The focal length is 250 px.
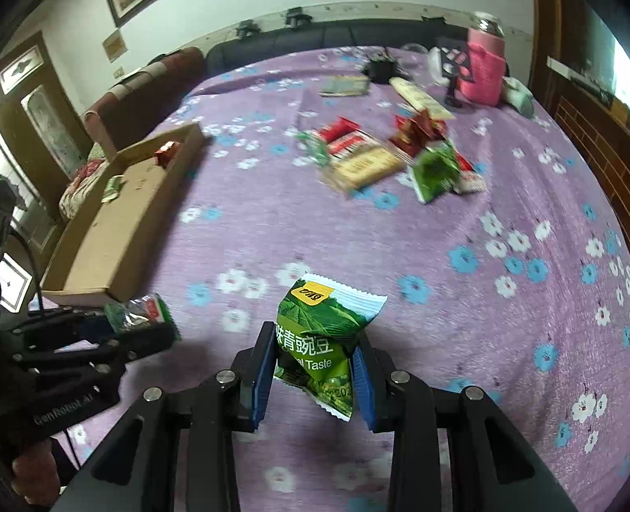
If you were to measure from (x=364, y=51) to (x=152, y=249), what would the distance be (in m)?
0.59

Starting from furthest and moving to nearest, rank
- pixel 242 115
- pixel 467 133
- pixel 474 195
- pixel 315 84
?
pixel 315 84 → pixel 242 115 → pixel 467 133 → pixel 474 195

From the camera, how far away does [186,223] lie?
241 mm

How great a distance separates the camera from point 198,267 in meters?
0.20

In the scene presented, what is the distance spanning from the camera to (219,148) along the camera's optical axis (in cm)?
32.5

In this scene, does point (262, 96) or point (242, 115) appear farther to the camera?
point (262, 96)

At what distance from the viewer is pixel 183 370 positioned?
152mm

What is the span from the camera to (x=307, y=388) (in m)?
0.10

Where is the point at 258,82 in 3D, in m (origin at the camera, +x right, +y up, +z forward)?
(-0.132, 0.412, 0.484)

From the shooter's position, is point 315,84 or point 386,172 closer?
point 386,172

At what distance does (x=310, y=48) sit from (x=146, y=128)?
3.375 ft

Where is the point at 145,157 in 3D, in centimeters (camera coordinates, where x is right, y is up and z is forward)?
(-30.9, 18.3, 36.1)

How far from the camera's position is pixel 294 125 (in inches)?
12.40

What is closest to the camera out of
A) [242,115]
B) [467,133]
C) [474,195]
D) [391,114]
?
[474,195]

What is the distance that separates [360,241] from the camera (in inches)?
7.64

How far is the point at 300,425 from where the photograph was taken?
0.12 meters

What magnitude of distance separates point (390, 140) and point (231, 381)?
0.28 metres

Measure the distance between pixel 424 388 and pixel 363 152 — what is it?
23.6 centimetres

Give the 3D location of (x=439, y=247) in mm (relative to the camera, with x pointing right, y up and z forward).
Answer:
(97, 7, 179)

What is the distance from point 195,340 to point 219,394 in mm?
120

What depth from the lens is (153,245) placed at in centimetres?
23.3

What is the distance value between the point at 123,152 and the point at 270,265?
410 millimetres

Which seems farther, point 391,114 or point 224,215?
point 391,114
